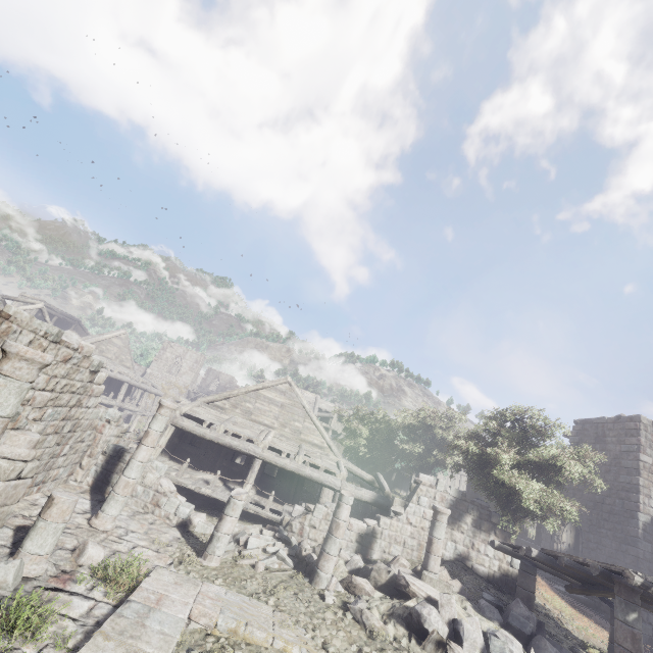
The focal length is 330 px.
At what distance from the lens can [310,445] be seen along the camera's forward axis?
60.0 ft

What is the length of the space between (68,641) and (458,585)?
1095 cm

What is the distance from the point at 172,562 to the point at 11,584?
168 inches

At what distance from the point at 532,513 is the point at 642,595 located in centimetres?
535

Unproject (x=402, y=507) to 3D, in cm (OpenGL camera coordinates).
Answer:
(327, -778, -1403)

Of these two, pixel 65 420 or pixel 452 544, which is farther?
pixel 452 544

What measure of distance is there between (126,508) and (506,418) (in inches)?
689

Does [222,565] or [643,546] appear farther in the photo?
[643,546]

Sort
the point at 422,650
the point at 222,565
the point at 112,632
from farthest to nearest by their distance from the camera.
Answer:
the point at 222,565
the point at 422,650
the point at 112,632

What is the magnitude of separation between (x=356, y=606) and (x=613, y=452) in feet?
60.2

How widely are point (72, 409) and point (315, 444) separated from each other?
38.1ft

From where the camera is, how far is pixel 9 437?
7.77 meters

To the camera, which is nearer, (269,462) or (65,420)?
(65,420)

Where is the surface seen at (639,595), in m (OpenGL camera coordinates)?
(7.90, -6.79, -8.25)

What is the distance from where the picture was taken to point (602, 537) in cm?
1748

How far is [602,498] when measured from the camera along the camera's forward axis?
18.2 m

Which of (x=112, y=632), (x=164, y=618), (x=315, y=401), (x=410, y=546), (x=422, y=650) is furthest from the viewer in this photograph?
(x=315, y=401)

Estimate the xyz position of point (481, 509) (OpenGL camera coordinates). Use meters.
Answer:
(6.73, -7.97, -14.21)

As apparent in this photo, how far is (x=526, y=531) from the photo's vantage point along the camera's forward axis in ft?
95.5

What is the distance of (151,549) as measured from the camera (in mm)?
9789

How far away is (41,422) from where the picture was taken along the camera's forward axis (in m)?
9.18

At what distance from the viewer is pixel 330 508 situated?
13.2 meters

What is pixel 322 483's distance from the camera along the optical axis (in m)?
15.6
